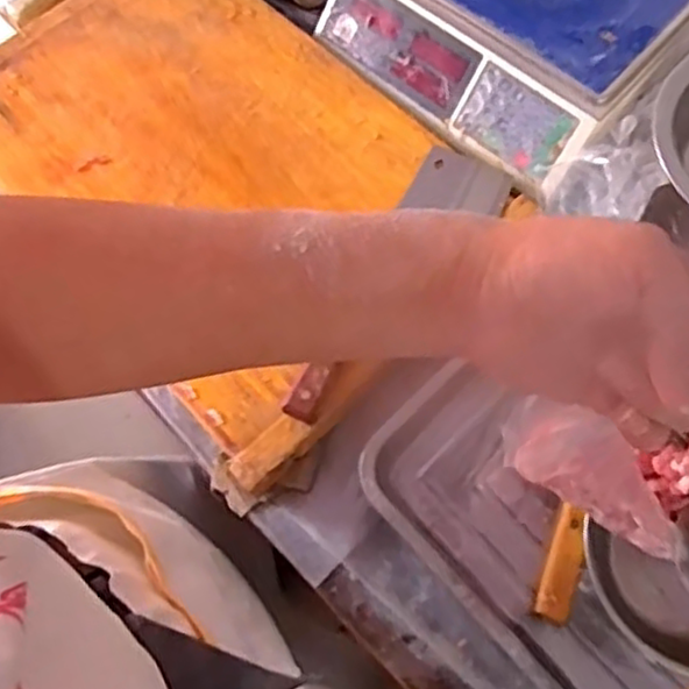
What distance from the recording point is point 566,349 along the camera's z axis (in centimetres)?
33.3

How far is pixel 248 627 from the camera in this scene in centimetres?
63.7

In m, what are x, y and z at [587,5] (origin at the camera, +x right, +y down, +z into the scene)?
(0.242, -0.338, 0.725)

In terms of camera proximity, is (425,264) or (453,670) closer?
(425,264)

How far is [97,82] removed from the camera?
85.3 cm

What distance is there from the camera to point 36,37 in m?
0.876

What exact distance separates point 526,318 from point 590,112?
0.456 metres

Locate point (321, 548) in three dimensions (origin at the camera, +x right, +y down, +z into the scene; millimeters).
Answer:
(-17, 167, 686)

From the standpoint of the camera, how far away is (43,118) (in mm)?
834

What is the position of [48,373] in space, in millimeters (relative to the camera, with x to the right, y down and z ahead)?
(-128, 11, 351)

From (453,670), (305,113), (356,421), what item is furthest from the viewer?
(305,113)

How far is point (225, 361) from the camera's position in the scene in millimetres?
360

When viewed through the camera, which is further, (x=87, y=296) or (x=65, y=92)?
(x=65, y=92)

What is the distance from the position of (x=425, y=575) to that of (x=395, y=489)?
7.1cm

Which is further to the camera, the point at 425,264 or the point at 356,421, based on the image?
the point at 356,421

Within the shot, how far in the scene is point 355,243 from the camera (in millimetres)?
330

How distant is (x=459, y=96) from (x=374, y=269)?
506 millimetres

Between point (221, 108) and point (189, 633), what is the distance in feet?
1.774

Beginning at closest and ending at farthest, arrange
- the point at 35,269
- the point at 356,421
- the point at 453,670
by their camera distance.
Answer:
1. the point at 35,269
2. the point at 453,670
3. the point at 356,421

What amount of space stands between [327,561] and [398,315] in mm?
393

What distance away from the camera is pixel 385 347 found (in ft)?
1.154

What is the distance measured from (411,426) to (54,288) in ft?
1.322

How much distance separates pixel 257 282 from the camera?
0.335 meters
